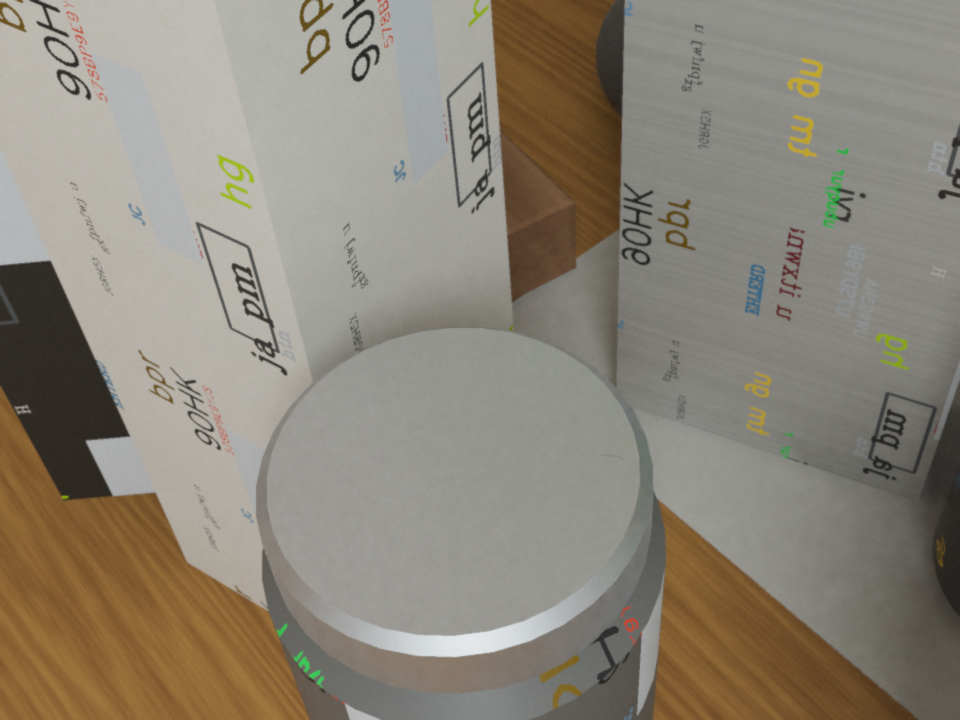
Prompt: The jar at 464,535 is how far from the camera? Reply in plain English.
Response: I'd estimate 7.3 inches.

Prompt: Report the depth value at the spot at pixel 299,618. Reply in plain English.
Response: Roughly 7.4 inches.

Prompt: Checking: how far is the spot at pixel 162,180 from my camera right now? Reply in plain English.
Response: Depth: 8.6 inches.

